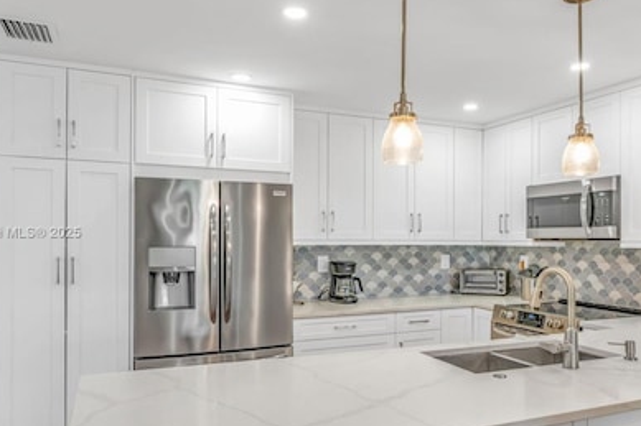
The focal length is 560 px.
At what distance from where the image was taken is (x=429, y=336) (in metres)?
3.99

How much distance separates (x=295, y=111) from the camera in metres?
4.08

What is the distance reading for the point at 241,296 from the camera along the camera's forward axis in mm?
3387

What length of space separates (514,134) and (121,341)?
3051 mm

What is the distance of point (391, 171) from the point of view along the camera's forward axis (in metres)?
4.32

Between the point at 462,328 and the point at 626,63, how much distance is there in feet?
7.04

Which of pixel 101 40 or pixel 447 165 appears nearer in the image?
pixel 101 40

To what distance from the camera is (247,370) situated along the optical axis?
2104 mm

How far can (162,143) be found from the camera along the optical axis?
136 inches

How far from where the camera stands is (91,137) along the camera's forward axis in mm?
3329

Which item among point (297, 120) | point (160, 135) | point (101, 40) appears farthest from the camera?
point (297, 120)

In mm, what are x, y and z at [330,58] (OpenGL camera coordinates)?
(64, 819, -3035)

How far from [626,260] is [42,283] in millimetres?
3542

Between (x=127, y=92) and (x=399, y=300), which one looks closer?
(x=127, y=92)

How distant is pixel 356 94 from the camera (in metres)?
3.76

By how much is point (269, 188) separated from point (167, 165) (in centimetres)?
59

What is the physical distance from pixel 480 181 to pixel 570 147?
2594 mm

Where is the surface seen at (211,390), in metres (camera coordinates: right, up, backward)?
(-0.34, -0.58, -1.86)

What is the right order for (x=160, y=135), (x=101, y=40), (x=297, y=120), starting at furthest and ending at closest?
(x=297, y=120) → (x=160, y=135) → (x=101, y=40)

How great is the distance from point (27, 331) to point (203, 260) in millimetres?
956

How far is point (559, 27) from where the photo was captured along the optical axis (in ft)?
8.04

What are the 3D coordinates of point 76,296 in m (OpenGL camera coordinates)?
(-1.31, -0.46, -3.26)

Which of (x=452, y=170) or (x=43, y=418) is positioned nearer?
(x=43, y=418)
